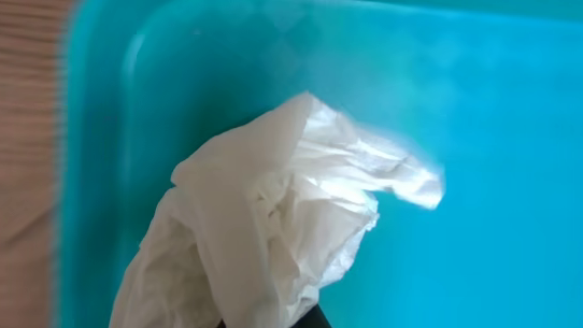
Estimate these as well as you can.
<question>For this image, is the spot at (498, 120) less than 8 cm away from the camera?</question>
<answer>no</answer>
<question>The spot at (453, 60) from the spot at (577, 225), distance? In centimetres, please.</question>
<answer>8</answer>
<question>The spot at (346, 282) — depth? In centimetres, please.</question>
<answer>13</answer>
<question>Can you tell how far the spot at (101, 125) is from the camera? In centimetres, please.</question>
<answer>12</answer>
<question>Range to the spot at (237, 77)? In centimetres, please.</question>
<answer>12</answer>
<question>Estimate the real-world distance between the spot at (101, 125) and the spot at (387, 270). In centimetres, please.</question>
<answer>12</answer>
